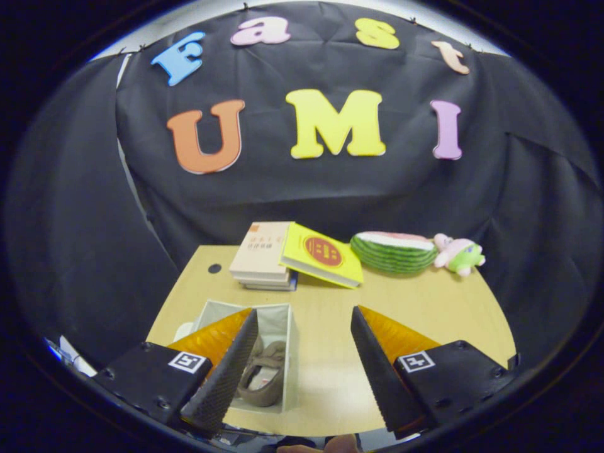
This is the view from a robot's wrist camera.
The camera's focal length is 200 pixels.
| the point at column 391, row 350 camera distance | 0.078 m |
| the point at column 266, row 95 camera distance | 0.532 m |
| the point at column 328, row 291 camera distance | 0.583 m |
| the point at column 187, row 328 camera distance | 0.444 m |
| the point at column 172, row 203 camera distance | 0.748 m |
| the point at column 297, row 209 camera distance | 0.777 m |
